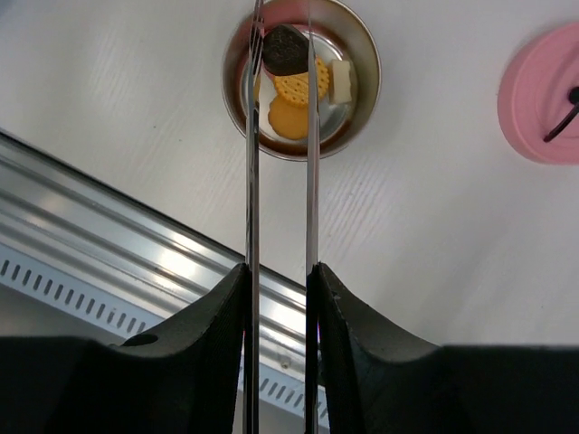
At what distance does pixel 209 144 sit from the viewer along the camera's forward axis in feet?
1.072

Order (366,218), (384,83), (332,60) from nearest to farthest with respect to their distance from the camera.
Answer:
1. (332,60)
2. (384,83)
3. (366,218)

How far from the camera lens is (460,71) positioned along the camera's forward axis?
31.9 centimetres

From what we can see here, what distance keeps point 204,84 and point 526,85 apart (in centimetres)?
28.3

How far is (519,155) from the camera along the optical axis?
1.106 ft

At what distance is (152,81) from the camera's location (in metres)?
0.313

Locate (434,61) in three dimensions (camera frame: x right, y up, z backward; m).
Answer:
(0.131, 0.143, -0.316)

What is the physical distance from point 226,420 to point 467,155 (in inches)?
12.91

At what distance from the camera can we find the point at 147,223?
1.122 feet

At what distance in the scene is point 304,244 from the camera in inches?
13.86

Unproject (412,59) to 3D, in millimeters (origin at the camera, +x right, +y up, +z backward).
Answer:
(111, 144, -315)

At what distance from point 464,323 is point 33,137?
0.464 meters

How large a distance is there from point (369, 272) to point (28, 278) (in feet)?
1.118

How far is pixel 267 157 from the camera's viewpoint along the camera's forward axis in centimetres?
33.1

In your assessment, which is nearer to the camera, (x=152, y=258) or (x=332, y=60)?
(x=332, y=60)

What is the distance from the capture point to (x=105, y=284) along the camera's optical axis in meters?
0.354

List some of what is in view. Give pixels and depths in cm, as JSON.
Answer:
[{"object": "steel lunch box", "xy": [362, 99], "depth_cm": 29.7}]

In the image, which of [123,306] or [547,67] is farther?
[123,306]
